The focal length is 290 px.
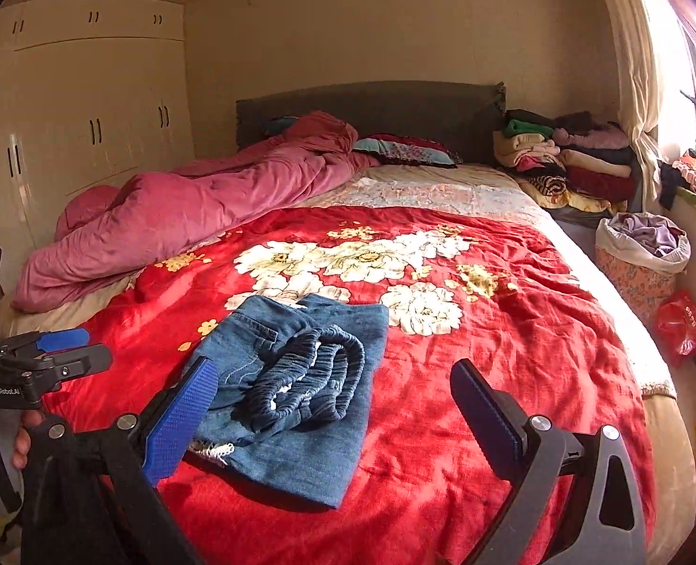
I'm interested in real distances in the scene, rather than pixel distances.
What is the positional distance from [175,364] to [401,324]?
285 mm

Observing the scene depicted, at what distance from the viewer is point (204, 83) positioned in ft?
6.816

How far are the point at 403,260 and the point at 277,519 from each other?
0.413 meters

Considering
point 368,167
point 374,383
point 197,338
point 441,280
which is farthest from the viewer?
point 368,167

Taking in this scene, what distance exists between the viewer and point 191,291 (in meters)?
0.435

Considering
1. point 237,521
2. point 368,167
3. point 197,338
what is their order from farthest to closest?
point 368,167, point 197,338, point 237,521

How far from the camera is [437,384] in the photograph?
26.5 cm

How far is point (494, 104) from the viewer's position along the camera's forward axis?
4.947 feet

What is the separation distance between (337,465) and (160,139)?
2.979 metres

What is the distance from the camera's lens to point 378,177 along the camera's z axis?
1204 millimetres

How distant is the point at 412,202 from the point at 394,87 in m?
1.373

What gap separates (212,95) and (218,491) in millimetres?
2992

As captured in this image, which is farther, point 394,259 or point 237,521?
point 394,259

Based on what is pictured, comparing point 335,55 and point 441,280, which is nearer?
point 441,280

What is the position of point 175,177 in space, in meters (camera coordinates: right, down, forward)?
(-0.424, -0.261, 0.595)

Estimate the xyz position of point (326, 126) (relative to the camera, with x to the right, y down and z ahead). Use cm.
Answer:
(-11.9, -91.8, 153.2)

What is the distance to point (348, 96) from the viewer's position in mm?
1772

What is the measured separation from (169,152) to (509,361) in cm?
304.4

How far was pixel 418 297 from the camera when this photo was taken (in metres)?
0.396

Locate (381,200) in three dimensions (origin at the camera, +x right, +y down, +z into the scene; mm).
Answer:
(106, -255, 881)

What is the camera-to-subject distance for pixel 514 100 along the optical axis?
146.2 cm

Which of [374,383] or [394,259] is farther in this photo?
[394,259]

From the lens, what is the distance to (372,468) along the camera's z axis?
200mm
